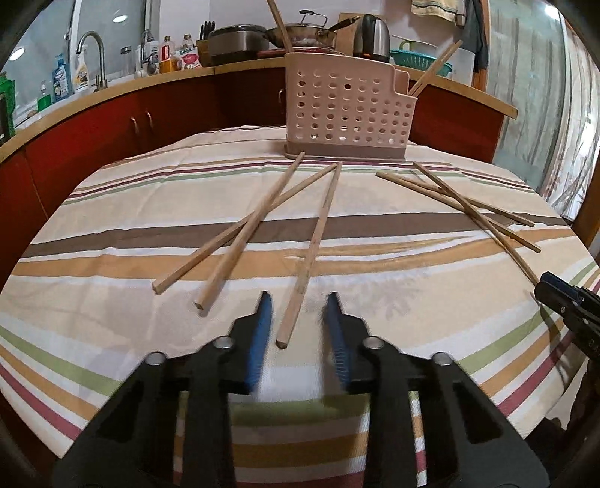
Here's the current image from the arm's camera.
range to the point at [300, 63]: 213 mm
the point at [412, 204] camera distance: 222 mm
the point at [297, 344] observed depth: 113 mm
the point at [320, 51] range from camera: 696 mm
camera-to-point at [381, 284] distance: 144 mm
